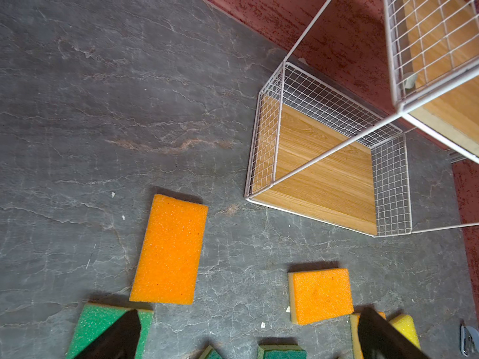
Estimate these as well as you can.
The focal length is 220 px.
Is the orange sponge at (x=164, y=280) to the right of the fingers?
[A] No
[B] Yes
A

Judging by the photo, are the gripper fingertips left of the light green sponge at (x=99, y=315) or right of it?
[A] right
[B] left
A

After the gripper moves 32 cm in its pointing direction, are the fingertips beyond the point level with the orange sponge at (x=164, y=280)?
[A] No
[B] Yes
B

